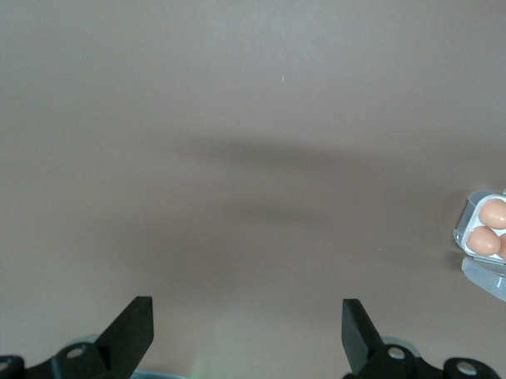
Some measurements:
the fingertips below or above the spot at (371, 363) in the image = Above.
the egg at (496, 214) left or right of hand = Right.
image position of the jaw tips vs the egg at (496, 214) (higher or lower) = Lower.
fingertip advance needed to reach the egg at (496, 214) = 286 mm.
